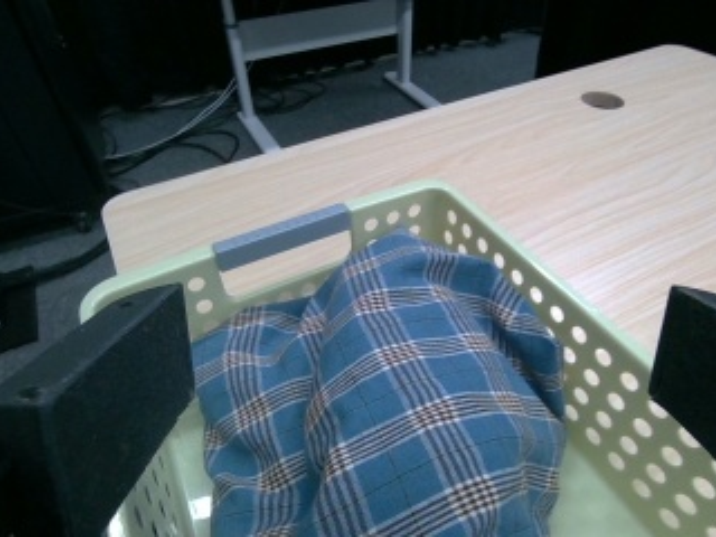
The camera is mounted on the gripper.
Tell me the distance from the viewpoint to the point at column 688, row 104.
Answer:
Somewhere near 554 mm.
Pick the farther one: the point at column 529, row 166 or the point at column 363, row 124.
Answer:
That would be the point at column 363, row 124.
Check which of the point at column 468, row 271 and the point at column 218, row 43 is farther from the camera.
Answer:
That's the point at column 218, row 43.
Give an estimate of the distance between the point at column 688, row 104 and the point at column 468, row 271.
Answer:
It comes to 484 mm.
